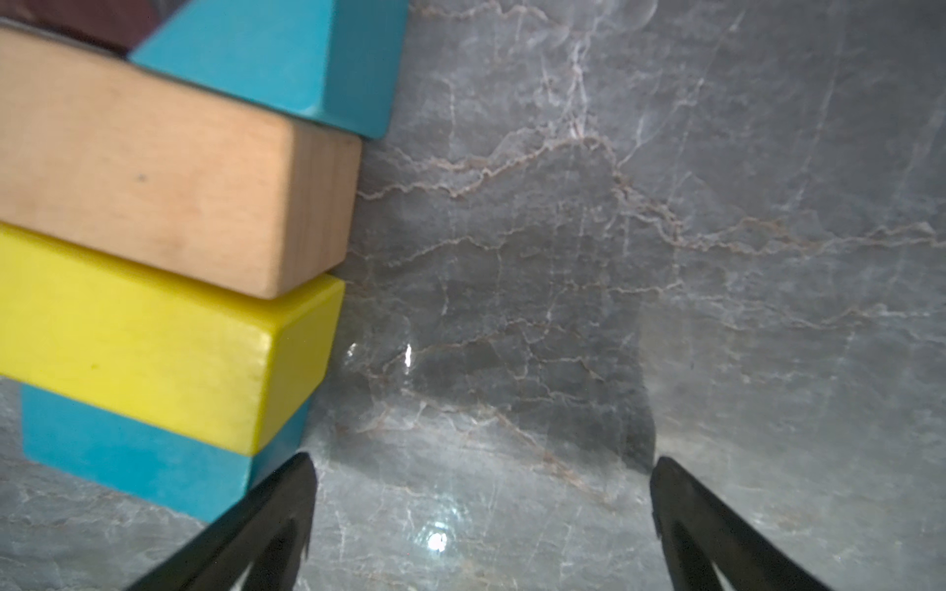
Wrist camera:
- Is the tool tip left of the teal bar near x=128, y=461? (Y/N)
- N
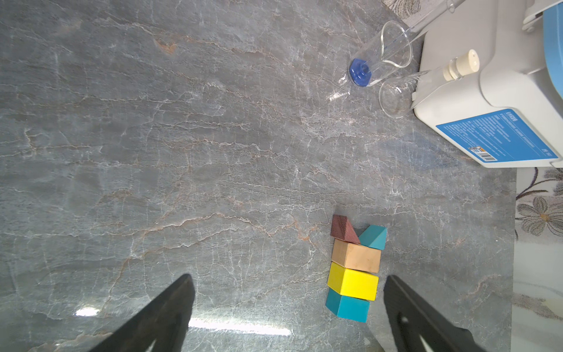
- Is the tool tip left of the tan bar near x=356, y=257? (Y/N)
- Y
